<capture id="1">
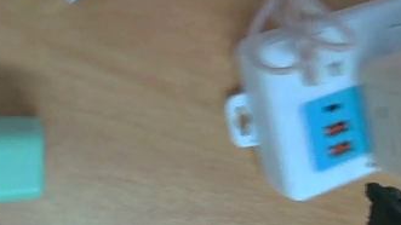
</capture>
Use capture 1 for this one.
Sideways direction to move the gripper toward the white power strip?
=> right
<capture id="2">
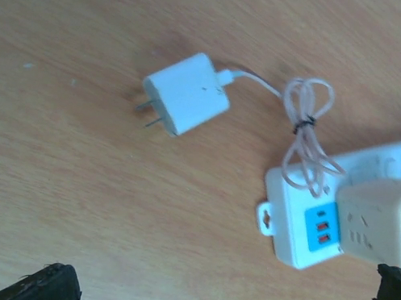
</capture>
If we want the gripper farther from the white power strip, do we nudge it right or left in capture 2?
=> left
